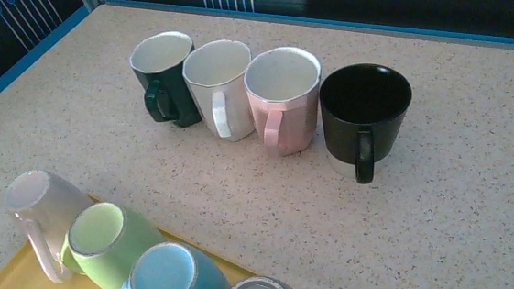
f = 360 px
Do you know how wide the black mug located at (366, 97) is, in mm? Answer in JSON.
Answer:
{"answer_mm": 83}
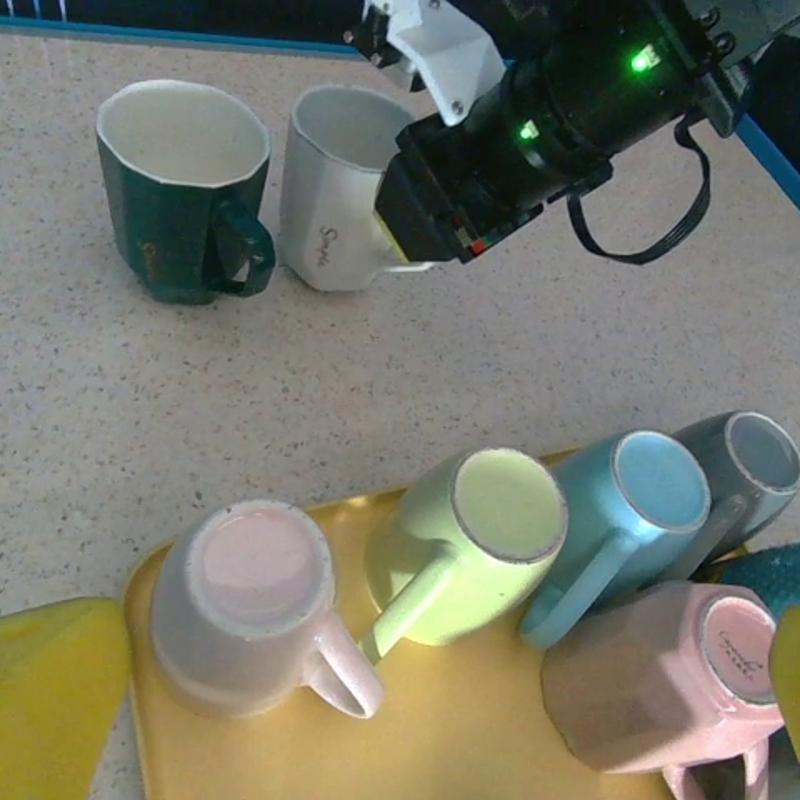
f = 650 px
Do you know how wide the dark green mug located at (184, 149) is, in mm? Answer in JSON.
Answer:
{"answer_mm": 79}
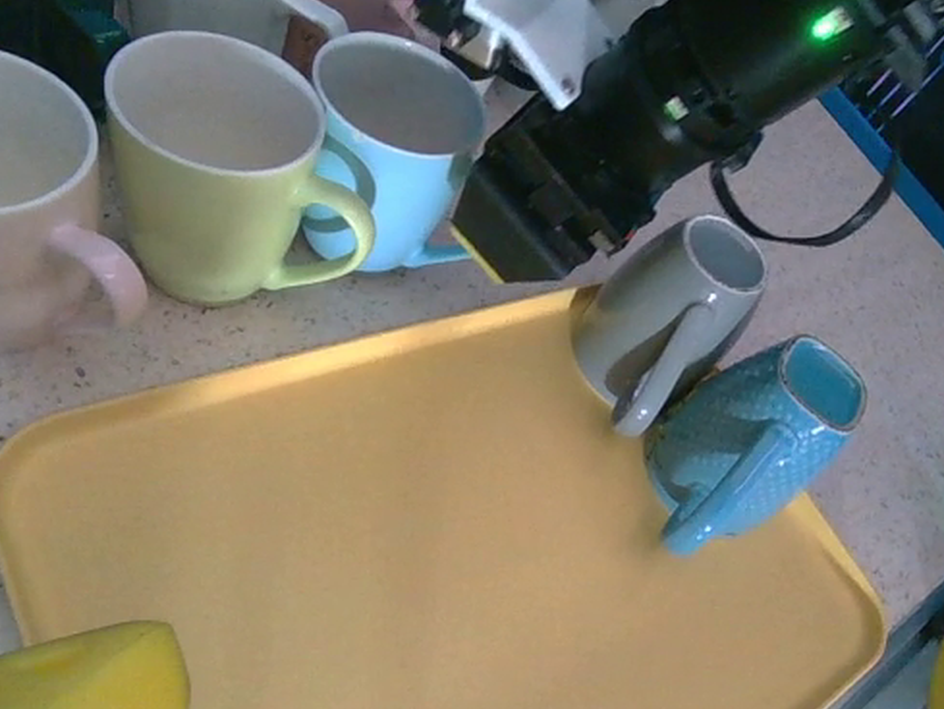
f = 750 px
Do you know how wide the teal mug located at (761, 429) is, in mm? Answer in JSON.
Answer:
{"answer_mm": 73}
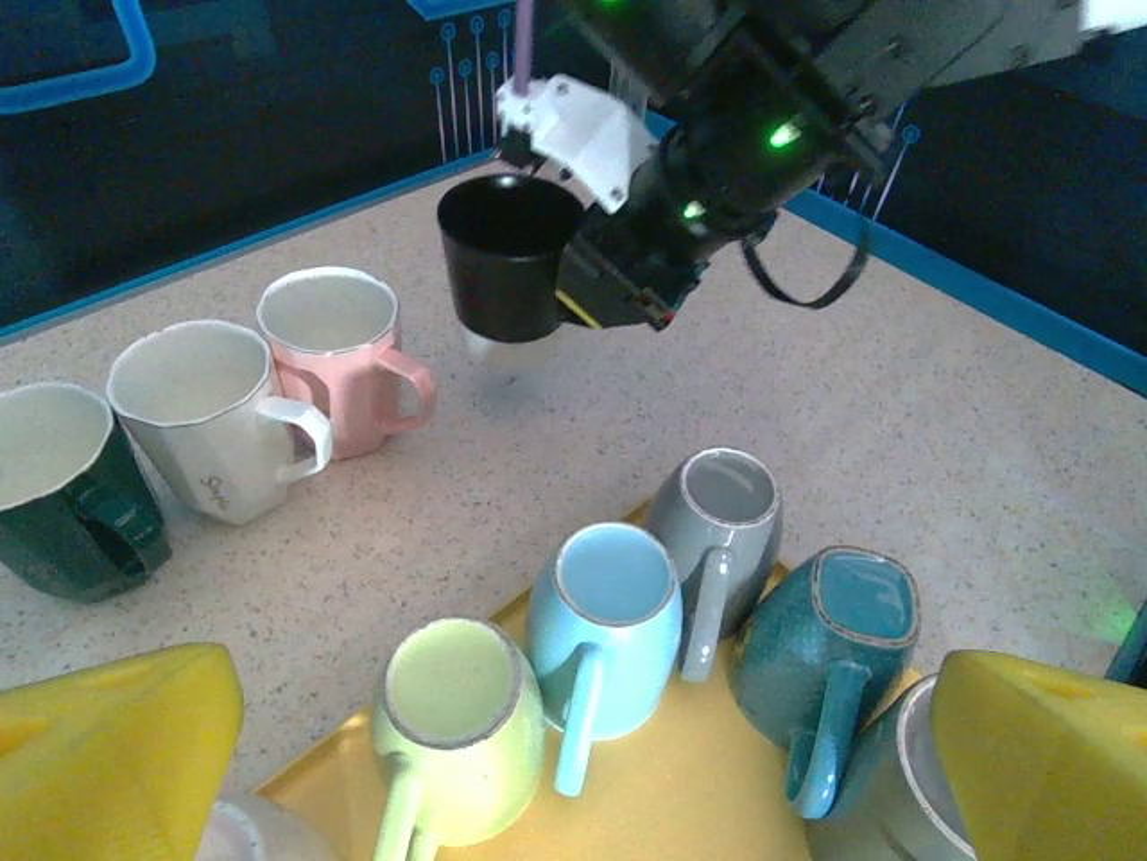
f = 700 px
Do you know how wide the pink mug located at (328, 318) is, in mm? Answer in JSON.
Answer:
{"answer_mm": 74}
